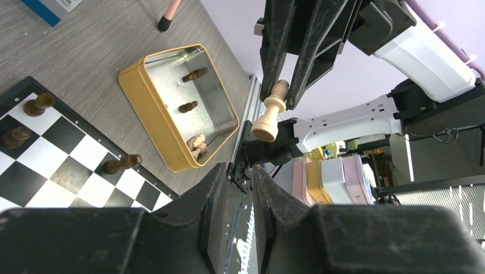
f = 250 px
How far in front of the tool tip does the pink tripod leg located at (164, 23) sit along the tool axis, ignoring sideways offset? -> Looks like 15 inches.
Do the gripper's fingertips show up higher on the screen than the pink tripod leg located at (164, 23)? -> No.
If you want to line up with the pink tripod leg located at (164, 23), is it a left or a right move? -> Looks like left.
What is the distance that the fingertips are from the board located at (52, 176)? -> 8 inches in a straight line.
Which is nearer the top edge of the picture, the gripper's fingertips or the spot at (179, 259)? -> The gripper's fingertips are nearer the top of the picture than the spot at (179, 259).
